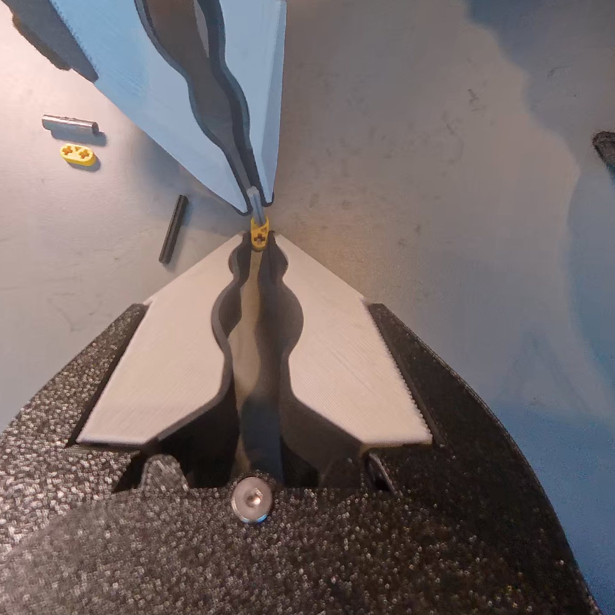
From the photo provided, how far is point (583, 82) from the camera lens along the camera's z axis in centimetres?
18.3

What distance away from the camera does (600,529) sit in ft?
0.492

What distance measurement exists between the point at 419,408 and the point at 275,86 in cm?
10.5

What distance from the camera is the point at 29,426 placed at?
6.2cm

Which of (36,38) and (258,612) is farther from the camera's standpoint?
(36,38)

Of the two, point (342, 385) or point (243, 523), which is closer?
point (243, 523)

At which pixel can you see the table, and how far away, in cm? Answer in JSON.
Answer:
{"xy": [411, 136], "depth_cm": 16.8}

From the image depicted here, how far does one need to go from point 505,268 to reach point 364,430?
124mm

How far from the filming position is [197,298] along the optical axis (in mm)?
96

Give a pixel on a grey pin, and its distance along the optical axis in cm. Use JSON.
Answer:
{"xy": [70, 125], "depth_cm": 14.0}

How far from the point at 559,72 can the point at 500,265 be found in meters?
0.108

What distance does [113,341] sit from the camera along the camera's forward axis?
8.0 cm

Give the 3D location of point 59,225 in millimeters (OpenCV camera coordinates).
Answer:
(-110, -37, 140)

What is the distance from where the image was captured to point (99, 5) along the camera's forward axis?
0.081 metres

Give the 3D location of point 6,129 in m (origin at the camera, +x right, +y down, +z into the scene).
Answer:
(-0.143, -0.084, 0.143)

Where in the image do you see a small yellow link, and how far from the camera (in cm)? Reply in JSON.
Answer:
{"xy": [260, 232], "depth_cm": 14.3}

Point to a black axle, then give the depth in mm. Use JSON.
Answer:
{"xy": [173, 236], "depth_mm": 142}

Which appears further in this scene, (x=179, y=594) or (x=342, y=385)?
(x=342, y=385)

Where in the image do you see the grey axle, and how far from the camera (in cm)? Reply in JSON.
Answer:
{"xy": [254, 196], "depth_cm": 12.8}

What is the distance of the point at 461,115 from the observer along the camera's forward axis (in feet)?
0.565

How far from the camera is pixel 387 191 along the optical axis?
162 mm
